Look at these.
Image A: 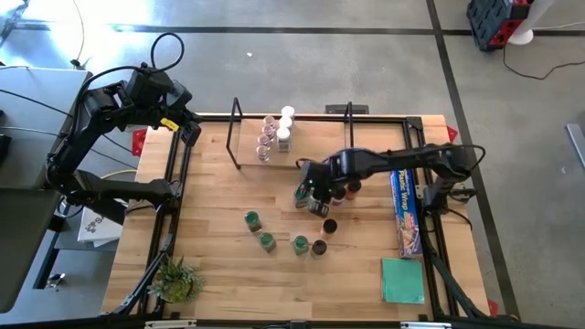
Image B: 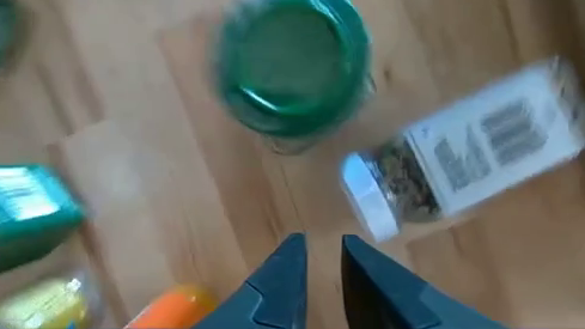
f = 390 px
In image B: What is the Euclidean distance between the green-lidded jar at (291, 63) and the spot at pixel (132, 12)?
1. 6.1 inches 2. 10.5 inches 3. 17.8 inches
1. 6.1 inches
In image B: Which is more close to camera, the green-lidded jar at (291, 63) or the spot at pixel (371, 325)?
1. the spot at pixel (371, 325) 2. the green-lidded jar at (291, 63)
1. the spot at pixel (371, 325)
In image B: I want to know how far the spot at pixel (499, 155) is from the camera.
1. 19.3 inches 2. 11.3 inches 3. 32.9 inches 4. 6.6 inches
4. 6.6 inches
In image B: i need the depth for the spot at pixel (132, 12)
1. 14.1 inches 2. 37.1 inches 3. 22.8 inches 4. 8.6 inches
4. 8.6 inches
